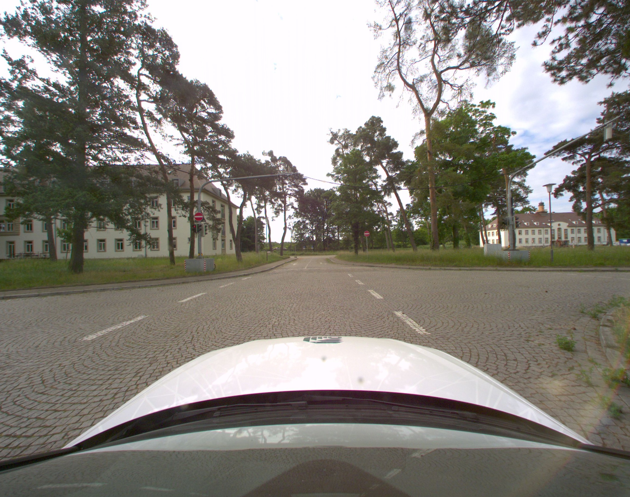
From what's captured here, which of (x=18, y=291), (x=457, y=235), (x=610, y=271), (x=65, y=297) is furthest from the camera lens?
(x=457, y=235)

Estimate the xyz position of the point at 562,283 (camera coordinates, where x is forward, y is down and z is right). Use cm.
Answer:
(884, 134, 913)

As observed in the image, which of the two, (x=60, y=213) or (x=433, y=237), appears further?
(x=433, y=237)

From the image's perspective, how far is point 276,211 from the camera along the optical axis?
50431 mm

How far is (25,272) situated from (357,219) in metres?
25.4

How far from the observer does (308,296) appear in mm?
7603

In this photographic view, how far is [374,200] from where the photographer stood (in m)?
27.9

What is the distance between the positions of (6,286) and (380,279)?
17425 mm

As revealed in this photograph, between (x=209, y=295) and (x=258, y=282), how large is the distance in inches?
128

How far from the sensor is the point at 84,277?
13538 millimetres

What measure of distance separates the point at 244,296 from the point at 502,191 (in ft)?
192

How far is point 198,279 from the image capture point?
44.0ft

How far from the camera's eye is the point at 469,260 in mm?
17704

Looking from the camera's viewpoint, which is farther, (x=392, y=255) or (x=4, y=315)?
(x=392, y=255)

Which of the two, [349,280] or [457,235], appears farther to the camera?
[457,235]

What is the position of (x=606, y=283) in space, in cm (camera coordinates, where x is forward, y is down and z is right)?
(881, 133, 1073)

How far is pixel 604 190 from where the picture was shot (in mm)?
20840

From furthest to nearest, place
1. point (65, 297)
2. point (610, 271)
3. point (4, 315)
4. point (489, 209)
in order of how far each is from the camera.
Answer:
point (489, 209) → point (610, 271) → point (65, 297) → point (4, 315)

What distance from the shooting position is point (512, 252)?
1620 cm

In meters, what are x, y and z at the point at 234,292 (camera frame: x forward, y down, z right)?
(8.61, 1.63, -3.11)

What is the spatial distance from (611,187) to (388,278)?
81.0 ft

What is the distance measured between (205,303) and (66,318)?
3.03 m

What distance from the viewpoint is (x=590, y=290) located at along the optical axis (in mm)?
7500
